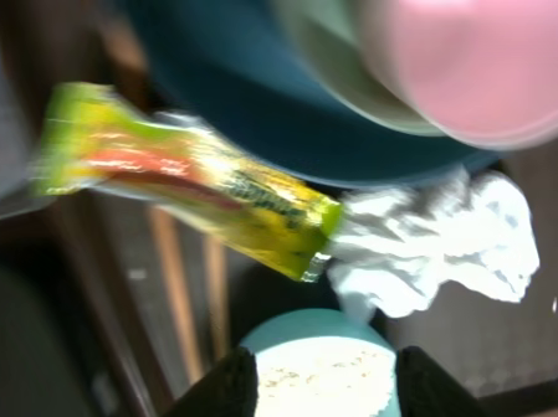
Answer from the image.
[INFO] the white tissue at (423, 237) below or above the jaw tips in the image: above
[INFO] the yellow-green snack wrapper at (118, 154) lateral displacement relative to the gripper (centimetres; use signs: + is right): -9.0
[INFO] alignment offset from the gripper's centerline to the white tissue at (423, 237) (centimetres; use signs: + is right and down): [5.2, 2.5]
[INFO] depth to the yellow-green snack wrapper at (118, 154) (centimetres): 18.0
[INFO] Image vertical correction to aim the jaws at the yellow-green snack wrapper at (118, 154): up
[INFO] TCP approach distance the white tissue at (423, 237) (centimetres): 11.3
